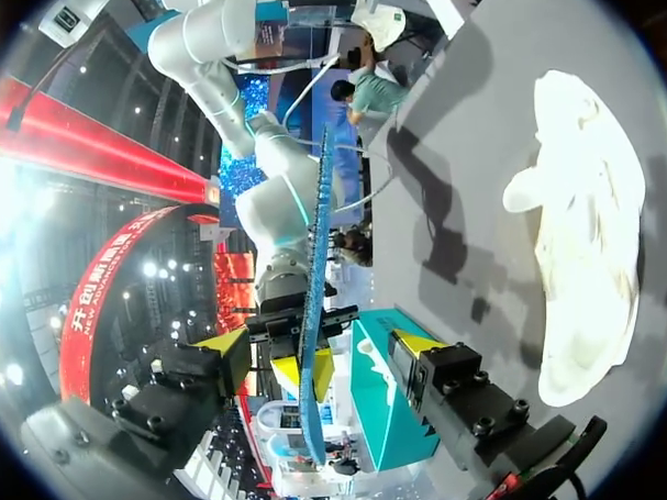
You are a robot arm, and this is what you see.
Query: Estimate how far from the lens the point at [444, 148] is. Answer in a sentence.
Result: The camera is 0.4 metres from the point at [444, 148].
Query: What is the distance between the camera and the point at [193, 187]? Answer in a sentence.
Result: The camera is 4.9 metres from the point at [193, 187].
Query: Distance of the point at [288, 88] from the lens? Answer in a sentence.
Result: I'd say 2.3 metres.
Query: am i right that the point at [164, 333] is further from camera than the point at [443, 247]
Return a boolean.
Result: true
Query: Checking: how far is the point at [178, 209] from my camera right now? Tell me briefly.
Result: Depth: 4.8 metres.
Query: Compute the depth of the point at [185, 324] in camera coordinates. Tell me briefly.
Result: Approximately 5.0 metres.
